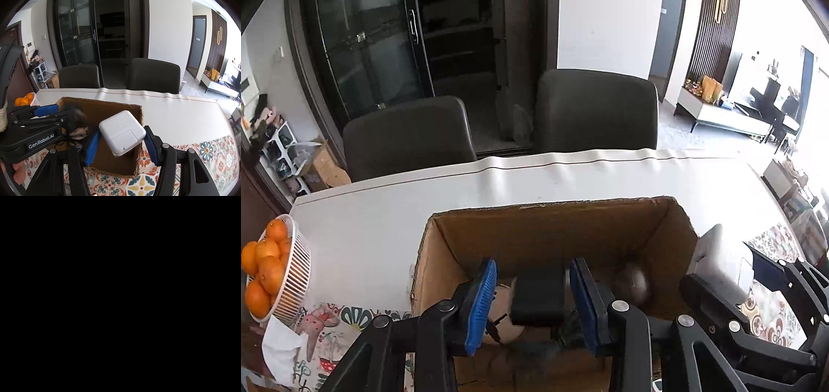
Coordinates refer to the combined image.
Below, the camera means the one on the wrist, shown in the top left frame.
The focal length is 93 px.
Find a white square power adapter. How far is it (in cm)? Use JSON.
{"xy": [122, 131], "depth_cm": 9.8}
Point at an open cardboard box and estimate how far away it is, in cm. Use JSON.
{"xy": [104, 107], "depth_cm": 22.3}
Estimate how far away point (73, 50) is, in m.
1.22
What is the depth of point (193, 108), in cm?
38.2
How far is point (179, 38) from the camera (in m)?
0.81
